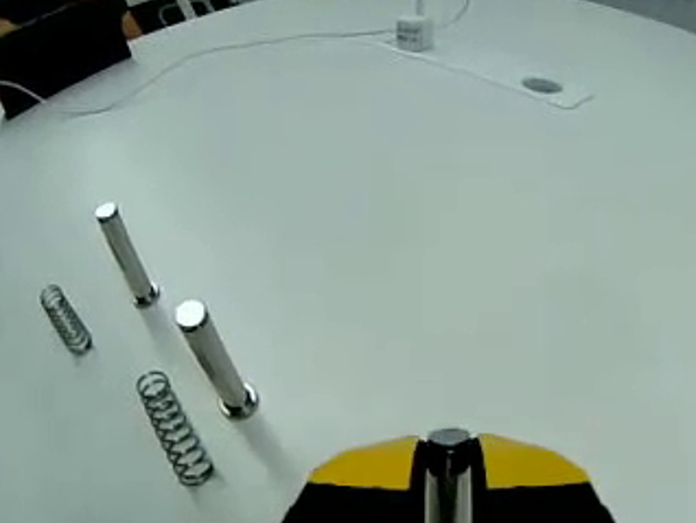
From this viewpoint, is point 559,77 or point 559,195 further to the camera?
point 559,77

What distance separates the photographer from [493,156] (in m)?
0.309

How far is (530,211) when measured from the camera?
0.854ft

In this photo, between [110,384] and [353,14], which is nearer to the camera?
[110,384]

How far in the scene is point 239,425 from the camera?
0.179 meters

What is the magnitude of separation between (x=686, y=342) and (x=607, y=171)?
0.506ft

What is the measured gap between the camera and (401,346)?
20.1 cm

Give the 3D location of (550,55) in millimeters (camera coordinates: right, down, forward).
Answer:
(237, -250, 478)

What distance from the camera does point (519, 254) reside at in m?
0.235

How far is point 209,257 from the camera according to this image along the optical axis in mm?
259

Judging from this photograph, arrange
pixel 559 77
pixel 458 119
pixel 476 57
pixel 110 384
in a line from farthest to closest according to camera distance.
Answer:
1. pixel 476 57
2. pixel 559 77
3. pixel 458 119
4. pixel 110 384

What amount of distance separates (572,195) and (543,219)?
3.5 cm

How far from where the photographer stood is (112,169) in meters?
0.352

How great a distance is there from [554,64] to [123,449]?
53.3cm

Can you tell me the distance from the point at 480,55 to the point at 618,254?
13.53 inches

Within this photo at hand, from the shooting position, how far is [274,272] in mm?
243

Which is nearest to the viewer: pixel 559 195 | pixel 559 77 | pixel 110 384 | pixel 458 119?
pixel 110 384

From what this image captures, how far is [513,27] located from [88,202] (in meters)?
0.590

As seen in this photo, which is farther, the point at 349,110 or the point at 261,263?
the point at 349,110

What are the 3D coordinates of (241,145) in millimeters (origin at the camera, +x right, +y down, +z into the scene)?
(-87, -89, 353)

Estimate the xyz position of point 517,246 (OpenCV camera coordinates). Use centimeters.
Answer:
(9.2, -0.8, 23.9)

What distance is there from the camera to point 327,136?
351 millimetres
